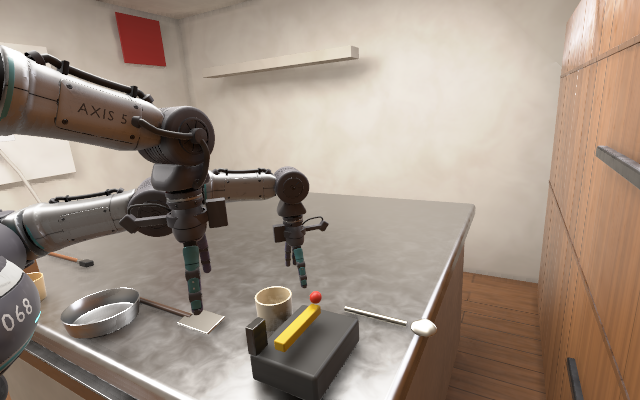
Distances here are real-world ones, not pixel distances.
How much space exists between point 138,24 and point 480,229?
137.67 inches

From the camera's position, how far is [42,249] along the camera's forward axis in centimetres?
52.8

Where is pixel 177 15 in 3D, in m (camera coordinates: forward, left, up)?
(3.488, 1.434, 1.856)

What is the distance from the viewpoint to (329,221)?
162.5 centimetres

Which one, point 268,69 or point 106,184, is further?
point 106,184

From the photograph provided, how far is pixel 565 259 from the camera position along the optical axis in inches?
54.14

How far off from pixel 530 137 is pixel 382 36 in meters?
1.310

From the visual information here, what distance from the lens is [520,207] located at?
2.516 meters

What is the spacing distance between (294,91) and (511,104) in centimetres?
177.3

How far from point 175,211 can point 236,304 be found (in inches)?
25.92

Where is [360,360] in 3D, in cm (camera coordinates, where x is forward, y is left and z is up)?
(72.1, -8.4, -33.4)

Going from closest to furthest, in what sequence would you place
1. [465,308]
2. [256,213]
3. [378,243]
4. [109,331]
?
[109,331]
[378,243]
[256,213]
[465,308]

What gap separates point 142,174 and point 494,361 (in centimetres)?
328.2

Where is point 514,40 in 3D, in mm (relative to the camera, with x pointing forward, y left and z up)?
(2287, -1283, 1052)

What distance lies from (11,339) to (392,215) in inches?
57.16

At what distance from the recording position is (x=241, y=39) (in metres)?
3.312

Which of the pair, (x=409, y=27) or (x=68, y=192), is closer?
(x=409, y=27)

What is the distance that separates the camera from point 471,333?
2.076 metres

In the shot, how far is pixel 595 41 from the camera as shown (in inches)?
44.94

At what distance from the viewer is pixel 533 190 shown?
244.9 centimetres

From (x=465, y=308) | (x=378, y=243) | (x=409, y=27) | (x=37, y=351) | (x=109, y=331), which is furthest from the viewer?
(x=409, y=27)

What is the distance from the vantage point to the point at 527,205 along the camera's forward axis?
249.1cm
